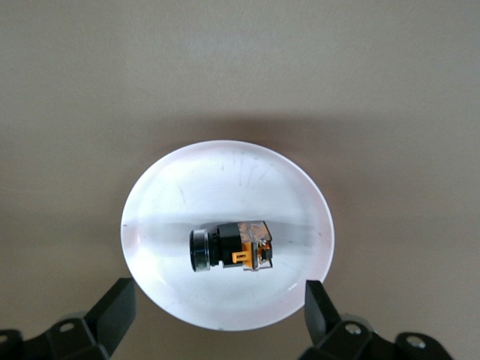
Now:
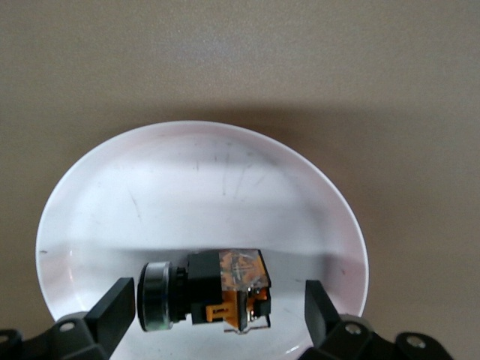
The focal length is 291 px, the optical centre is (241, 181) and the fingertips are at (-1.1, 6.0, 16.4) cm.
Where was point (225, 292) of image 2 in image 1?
[243, 244]
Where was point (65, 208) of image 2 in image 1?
[138, 196]
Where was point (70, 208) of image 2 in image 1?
[140, 197]
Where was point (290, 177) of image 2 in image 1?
[282, 172]
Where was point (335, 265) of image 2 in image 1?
[313, 229]
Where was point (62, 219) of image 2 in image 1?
[135, 204]
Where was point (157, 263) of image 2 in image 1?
[199, 230]
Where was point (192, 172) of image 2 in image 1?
[219, 171]
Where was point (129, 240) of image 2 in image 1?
[177, 217]
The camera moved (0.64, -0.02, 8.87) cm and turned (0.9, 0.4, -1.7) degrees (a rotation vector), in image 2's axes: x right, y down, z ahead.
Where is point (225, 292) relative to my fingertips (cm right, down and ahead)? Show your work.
Same point in image 1: (243, 244)
Lens distortion: small
With the camera's turn undone = (243, 244) rotated by (-0.9, -0.4, 1.7) degrees = (239, 249)
Disparity in y = 249 - 292 = -43 px
Pixels from centre = 249 - 181 = 68 px
Depth = (focal length · move down - pixels from centre · move ahead) / disparity = (291 · (-0.02) - 68 · 8.87) / (-43) = (-5.82 - 603.16) / (-43) = -608.98 / (-43) = 14.2 cm
Right of the camera = (x - centre x) · depth / focal length = (225 - 241) · 14.2 / 291 = -0.8 cm
Down from the camera = (y - centre y) · depth / focal length = (292 - 181) · 14.2 / 291 = 5.4 cm
Offset = (right, down, depth) - fingertips = (-0.8, 5.4, 14.2) - (-1.1, 6.0, 16.4) = (0.3, -0.6, -2.2) cm
Between the fingers? yes
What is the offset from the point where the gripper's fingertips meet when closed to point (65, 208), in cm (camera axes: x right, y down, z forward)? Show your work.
Same point in image 1: (138, 196)
Lens distortion: small
With the camera's turn undone = (138, 196) rotated by (-0.9, -0.4, 1.7) degrees = (135, 198)
Disparity in x = 135 - 65 = 70 px
Pixels from centre = 135 - 241 = -106 px
Depth = (focal length · move right - pixels from centre · move ahead) / disparity = (291 · 0.64 - (-106) · 8.87) / 70 = (186.24 - (-940.22)) / 70 = 1126.46 / 70 = 16.1 cm
Right of the camera ≈ -9.9 cm
Down from the camera ≈ 1.5 cm
Offset = (right, down, depth) - fingertips = (-9.9, 1.5, 16.1) - (-1.1, 6.0, 16.4) = (-8.8, -4.5, -0.3) cm
Between the fingers? no
